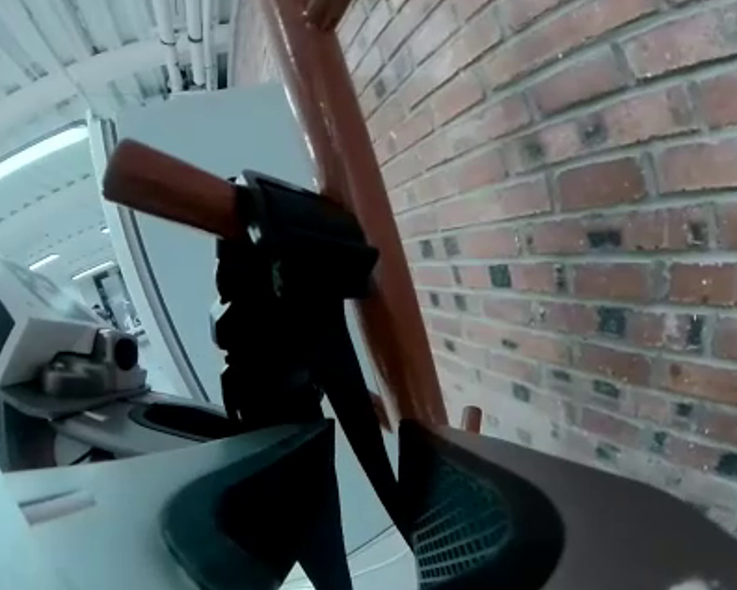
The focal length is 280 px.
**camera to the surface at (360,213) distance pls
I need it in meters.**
Roughly 0.117 meters from the viewpoint.

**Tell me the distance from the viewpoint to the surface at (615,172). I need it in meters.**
That's 0.230 meters.

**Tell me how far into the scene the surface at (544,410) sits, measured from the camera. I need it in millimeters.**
The surface at (544,410) sits about 444 millimeters away.

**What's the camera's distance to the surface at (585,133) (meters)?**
Roughly 0.240 meters from the viewpoint.

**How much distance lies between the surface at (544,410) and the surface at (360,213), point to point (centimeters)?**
Approximately 52.4 centimeters.

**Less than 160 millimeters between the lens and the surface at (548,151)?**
No

